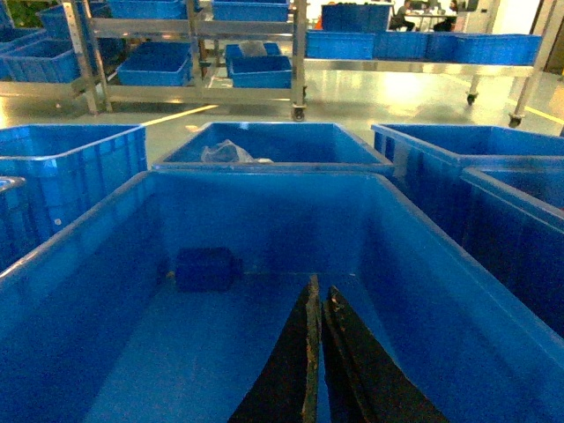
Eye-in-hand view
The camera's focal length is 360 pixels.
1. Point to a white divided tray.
The camera can't see the white divided tray from here.
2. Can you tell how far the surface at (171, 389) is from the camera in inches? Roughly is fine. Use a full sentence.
As far as I can tell, the surface at (171, 389) is 13 inches from the camera.
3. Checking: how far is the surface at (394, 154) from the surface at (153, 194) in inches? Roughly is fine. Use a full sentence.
The real-world distance between the surface at (394, 154) and the surface at (153, 194) is approximately 21 inches.
